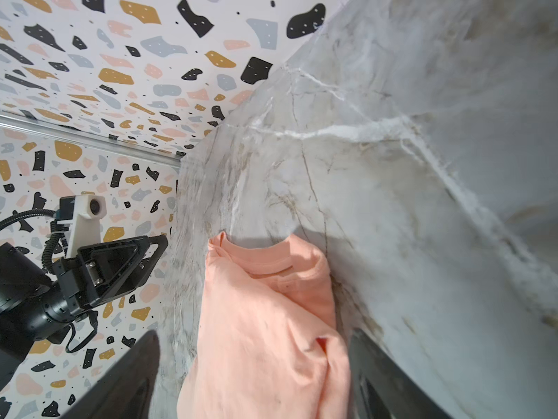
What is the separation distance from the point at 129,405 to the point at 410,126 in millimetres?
172

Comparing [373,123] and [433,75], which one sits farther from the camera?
[373,123]

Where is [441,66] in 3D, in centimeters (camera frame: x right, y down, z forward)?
(8.3, -6.9, 13.1)

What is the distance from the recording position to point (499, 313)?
10.1 cm

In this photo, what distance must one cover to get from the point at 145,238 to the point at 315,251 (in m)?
0.215

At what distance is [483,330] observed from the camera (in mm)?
104

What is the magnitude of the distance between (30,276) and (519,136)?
450 millimetres

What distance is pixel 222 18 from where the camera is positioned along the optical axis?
246 millimetres

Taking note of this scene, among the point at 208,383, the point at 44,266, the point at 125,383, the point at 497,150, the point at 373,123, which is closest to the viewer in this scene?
the point at 125,383

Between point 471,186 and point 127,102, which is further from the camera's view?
point 127,102

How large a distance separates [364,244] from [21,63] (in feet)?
1.845

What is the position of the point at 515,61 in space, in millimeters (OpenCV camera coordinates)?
(96, -57, 108)

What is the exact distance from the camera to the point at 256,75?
329 millimetres

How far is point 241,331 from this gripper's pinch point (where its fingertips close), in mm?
93

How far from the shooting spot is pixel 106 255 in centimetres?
27.0

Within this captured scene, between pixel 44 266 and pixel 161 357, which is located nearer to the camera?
pixel 44 266

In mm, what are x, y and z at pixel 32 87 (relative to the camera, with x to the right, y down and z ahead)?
(-476, -220, 401)

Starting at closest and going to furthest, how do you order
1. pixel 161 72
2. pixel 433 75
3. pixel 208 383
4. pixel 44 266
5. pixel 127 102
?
pixel 433 75, pixel 208 383, pixel 44 266, pixel 161 72, pixel 127 102

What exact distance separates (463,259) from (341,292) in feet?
0.227

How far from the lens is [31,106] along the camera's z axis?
0.476 meters

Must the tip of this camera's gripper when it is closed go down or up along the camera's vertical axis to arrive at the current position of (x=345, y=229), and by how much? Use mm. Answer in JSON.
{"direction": "up", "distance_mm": 37}

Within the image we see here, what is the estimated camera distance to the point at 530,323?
0.094 m

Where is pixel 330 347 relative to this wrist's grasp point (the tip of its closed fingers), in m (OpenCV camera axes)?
(0.040, 0.024, 0.045)

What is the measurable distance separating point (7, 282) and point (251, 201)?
0.996ft

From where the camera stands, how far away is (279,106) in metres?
0.260

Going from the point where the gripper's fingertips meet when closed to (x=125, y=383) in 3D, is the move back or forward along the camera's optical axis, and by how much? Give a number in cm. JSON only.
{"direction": "back", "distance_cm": 2.9}

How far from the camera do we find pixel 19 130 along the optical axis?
0.534m
